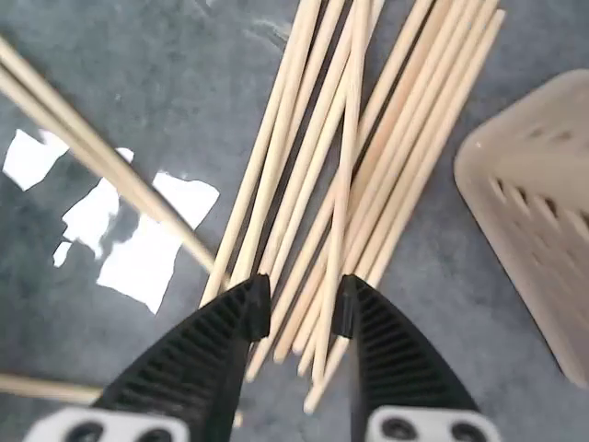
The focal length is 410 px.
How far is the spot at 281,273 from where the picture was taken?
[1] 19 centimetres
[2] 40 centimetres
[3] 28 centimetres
[1]
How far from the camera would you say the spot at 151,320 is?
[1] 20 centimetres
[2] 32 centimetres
[1]
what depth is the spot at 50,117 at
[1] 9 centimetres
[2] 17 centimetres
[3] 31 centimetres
[2]
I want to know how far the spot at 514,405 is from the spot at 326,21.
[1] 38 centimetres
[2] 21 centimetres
[2]
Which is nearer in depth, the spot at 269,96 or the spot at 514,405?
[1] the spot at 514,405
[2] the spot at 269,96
[2]
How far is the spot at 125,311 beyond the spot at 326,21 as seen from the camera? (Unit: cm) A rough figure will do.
3 centimetres
